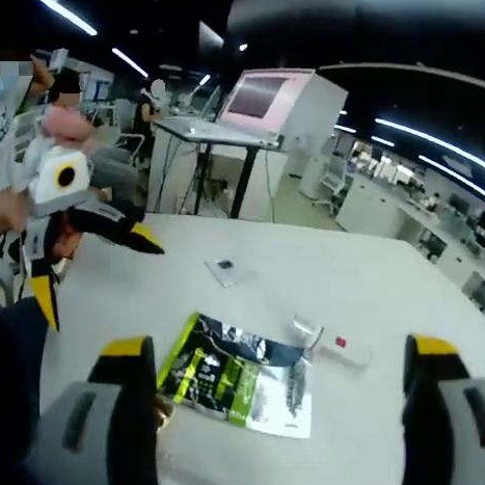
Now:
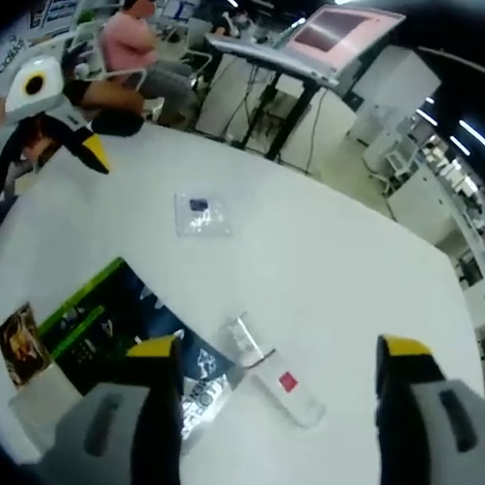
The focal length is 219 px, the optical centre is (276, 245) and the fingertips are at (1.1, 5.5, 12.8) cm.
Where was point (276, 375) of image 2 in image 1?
[332, 341]
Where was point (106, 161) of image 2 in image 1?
[156, 246]
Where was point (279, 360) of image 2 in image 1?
[330, 332]
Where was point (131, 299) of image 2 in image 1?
[218, 335]
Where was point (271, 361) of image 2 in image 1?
[326, 334]
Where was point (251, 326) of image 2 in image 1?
[303, 319]
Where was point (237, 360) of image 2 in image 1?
[304, 346]
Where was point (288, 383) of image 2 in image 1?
[341, 343]
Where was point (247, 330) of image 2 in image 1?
[301, 326]
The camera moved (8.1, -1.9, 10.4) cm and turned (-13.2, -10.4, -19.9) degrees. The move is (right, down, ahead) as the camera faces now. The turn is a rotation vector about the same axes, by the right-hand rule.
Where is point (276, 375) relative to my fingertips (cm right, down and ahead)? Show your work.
Match in image 1: (332, 341)
Lens distortion: large, but it has little effect on this depth
Without the rotation = (332, 341) rotated by (13.2, 10.4, 19.9) degrees = (342, 309)
Parallax in x = 342 − 276 = 66 px
Pixels from centre = 342 − 276 = 66 px
Depth = (focal length × move right − pixels from centre × move ahead) / parallax = (219 × 8.1 − 66 × 10.4) / 66 = (1773.9 − 686.4) / 66 = 1087.5 / 66 = 16.5 cm
Right of the camera ≈ 0.0 cm
Down from the camera ≈ 11.3 cm
Offset = (right, down, depth) − fingertips = (0.0, 11.3, 16.5) − (1.1, 5.5, 12.8) = (-1.1, 5.8, 3.7) cm
Between the fingers? no
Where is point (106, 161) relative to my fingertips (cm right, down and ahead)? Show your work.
Match in image 1: (156, 246)
Lens distortion: too large to triangulate
Estimated depth ≈ 15.5 cm
Right of the camera ≈ -16.8 cm
Down from the camera ≈ -8.3 cm
Offset = (right, down, depth) − fingertips = (-16.8, -8.3, 15.5) − (1.1, 5.5, 12.8) = (-17.9, -13.8, 2.7) cm
Between the fingers? no
